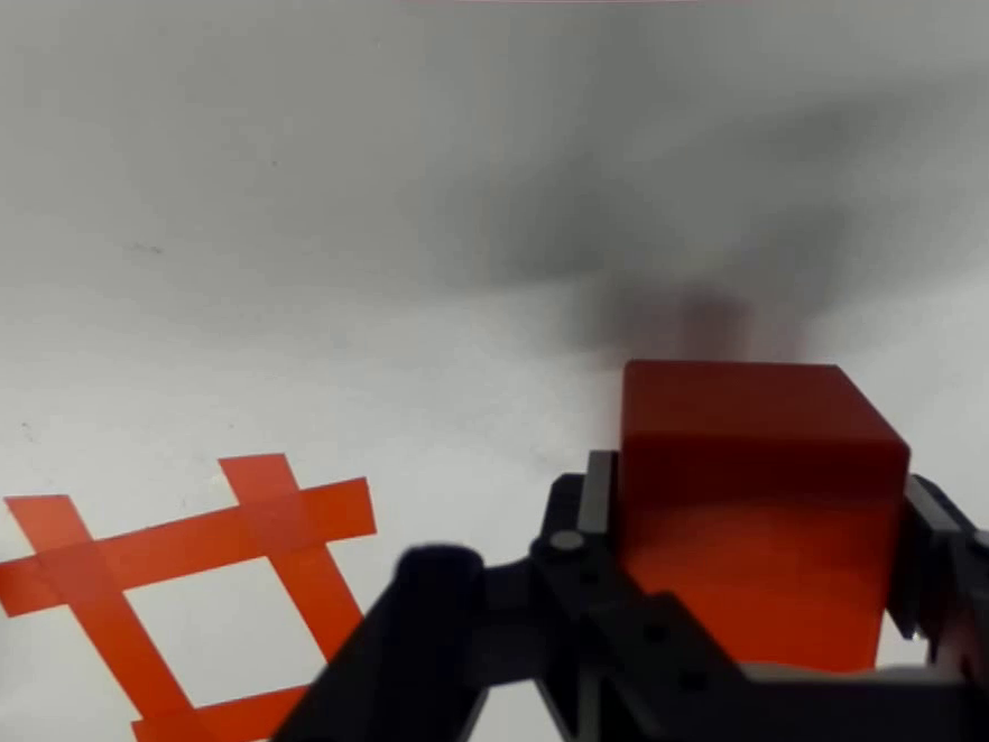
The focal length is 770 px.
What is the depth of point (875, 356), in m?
0.20
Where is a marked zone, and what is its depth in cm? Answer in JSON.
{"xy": [181, 549], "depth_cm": 22.3}
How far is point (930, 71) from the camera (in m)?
0.17
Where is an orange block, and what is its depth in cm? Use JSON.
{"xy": [765, 534], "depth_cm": 13.9}
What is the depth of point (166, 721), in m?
0.25
